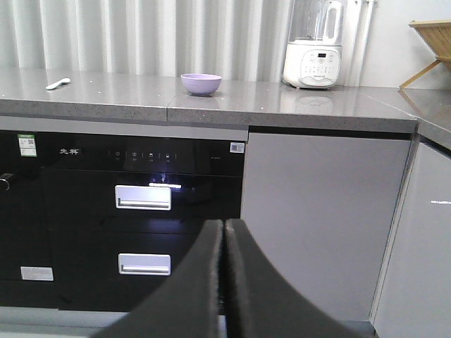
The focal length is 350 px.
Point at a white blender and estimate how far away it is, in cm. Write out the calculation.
Position in the image: (313, 48)
Edge pixels: (289, 41), (340, 46)
Apparent span = sqrt((340 - 289)^2 + (46 - 41)^2) = 51 px
Physical span: about 19.6 cm
Depth = focal length * physical span / apparent span = 350 * 19.6 / 51 = 134.5 cm
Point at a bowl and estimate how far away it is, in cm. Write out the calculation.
Position in the image: (198, 84)
Edge pixels: (182, 84), (219, 84)
Apparent span = 219 - 182 = 37 px
Physical span: about 11.7 cm
Depth = focal length * physical span / apparent span = 350 * 11.7 / 37 = 110.7 cm
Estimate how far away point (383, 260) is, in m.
1.134
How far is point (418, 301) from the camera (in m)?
0.960
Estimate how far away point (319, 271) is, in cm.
115.6
